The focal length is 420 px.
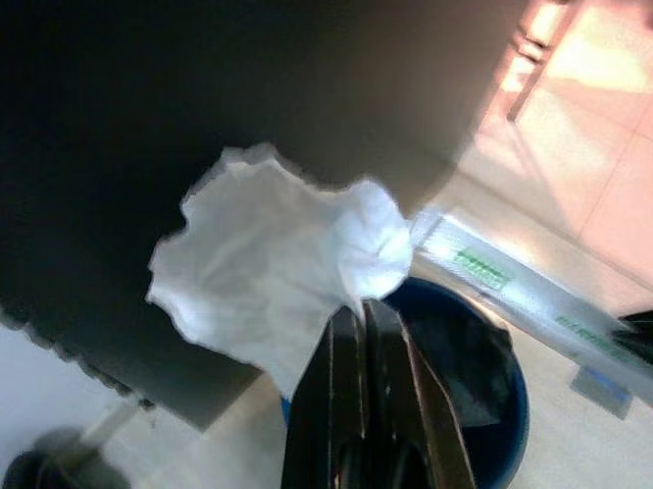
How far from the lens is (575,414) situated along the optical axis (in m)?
0.751

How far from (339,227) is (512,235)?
904 millimetres

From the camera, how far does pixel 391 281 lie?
122mm

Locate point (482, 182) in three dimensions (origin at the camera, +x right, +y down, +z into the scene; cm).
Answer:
(36.3, -14.2, 100.0)

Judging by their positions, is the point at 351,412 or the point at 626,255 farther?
the point at 626,255

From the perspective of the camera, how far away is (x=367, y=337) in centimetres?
8.6

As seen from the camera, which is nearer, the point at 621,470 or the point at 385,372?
the point at 385,372

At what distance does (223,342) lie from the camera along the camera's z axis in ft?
0.439

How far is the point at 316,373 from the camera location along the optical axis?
7.9 centimetres

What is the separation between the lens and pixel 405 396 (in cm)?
7.2

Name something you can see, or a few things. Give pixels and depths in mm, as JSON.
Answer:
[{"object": "tissue", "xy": [277, 260], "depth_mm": 127}]

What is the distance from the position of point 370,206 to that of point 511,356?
1.474 feet

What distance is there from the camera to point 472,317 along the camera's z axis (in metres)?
0.540

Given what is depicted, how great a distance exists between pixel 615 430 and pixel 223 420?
2.269 ft

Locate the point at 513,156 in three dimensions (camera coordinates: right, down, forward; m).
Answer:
(0.464, -0.217, 1.058)

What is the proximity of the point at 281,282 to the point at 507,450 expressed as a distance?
493 mm

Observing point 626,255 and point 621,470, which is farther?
point 626,255

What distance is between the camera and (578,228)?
95.8 cm
